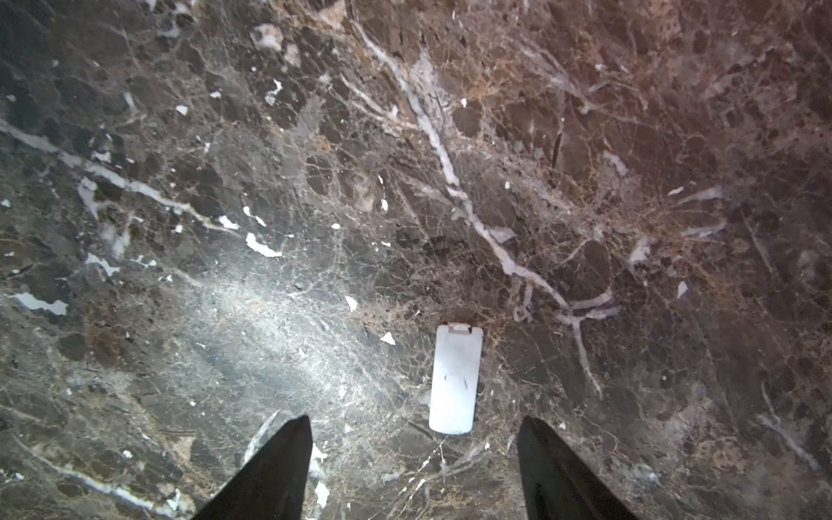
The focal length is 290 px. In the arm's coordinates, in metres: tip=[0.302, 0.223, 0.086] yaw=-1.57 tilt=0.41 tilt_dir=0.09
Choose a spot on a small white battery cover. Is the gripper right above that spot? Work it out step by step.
Small white battery cover: at (455, 362)
Going straight down, the gripper lands at: (414, 355)
Gap right in the picture ≈ 0.022 m
Gap up in the picture ≈ 0.000 m
Picture right, in the arm's axes = (cos(yaw), sin(yaw)) = (cos(-1.57), sin(-1.57)) = (0.001, -1.000)
Picture up, in the arm's axes = (-sin(yaw), cos(yaw)) = (1.000, 0.001)
Move = gap right × picture right + gap up × picture up = 0.022 × (0.001, -1.000) + 0.000 × (1.000, 0.001) = (0.000, -0.022) m
Goal = tip + move = (0.302, 0.223) + (0.000, -0.022) = (0.302, 0.201) m
Distance to move = √(0.000² + (-0.022)²) = 0.022 m
Lined up (within 0.02 m)? 0.022 ≥ 0.02, so no
